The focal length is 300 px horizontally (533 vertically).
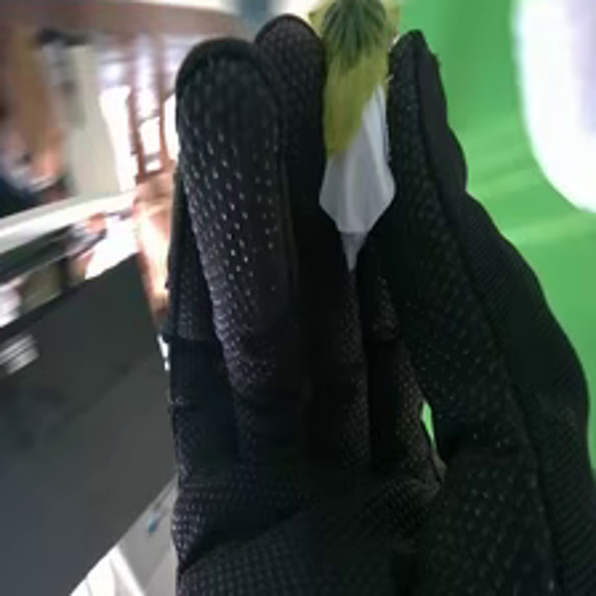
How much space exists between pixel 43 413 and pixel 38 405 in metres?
0.01

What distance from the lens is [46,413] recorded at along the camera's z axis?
64.2cm

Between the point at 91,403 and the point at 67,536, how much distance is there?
0.17 meters

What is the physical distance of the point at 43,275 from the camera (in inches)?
25.73

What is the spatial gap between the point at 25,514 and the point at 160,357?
31.2cm

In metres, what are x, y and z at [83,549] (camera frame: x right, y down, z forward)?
(-0.493, 0.324, 0.676)

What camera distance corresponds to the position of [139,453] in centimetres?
75.7

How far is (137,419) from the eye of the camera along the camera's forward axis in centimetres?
75.5

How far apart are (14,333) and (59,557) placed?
286 mm

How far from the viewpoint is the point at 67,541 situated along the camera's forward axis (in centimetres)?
65.8

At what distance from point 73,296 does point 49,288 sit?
0.04m

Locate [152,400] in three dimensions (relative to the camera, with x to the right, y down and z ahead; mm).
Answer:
(-387, 154, 783)

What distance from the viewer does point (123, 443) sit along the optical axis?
0.73 metres

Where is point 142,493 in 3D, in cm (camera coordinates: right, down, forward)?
(-40.2, 28.2, 75.7)

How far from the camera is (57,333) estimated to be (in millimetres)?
658

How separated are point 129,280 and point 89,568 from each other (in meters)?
0.38

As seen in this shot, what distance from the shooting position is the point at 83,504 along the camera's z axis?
0.68 m

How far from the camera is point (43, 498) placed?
0.64 meters
